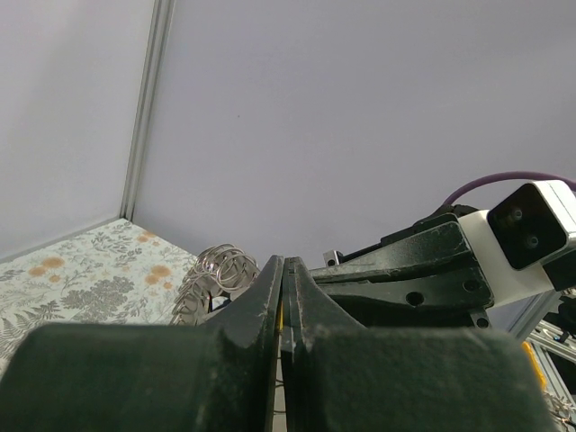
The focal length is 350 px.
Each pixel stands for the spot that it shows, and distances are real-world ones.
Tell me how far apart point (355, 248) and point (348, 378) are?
2.696 ft

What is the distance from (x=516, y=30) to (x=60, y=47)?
82.9 centimetres

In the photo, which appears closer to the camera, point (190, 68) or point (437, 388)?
point (437, 388)

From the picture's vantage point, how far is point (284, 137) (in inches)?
32.05

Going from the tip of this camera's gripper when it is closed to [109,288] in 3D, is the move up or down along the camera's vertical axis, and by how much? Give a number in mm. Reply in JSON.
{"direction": "down", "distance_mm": 122}

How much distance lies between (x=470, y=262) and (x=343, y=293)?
0.254 ft

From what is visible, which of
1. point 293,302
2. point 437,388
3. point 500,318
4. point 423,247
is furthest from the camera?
point 500,318

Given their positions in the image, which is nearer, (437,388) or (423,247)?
(437,388)

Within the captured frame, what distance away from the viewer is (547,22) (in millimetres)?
600

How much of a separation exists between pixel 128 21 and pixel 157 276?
56.8 cm

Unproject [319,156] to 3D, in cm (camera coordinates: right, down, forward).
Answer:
(6.8, -14.8, 80.0)

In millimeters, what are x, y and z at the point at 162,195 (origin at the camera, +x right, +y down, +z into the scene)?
(-356, -70, 974)

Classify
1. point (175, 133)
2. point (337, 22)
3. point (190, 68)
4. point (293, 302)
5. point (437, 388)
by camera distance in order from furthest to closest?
point (175, 133)
point (190, 68)
point (337, 22)
point (293, 302)
point (437, 388)

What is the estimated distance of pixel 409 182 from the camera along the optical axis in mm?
754

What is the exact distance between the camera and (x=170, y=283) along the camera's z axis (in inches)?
31.65

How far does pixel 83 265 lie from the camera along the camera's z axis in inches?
29.77

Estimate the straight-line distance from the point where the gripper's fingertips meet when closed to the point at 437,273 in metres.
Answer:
0.102

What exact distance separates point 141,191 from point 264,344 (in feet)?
3.357

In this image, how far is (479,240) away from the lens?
0.209 meters

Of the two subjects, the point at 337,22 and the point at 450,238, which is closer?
the point at 450,238

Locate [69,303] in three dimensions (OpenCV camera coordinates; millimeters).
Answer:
(-417, 157, 655)

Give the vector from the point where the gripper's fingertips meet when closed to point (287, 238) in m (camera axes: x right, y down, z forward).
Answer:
(-0.003, 0.025, 0.737)

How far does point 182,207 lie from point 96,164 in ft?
0.764

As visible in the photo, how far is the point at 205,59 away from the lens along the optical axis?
0.820m

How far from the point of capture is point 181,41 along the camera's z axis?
82.6 cm

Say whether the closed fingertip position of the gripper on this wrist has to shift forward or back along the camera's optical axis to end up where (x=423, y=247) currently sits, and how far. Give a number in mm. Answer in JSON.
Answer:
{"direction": "forward", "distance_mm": 56}

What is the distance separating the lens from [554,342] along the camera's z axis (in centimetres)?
115.7
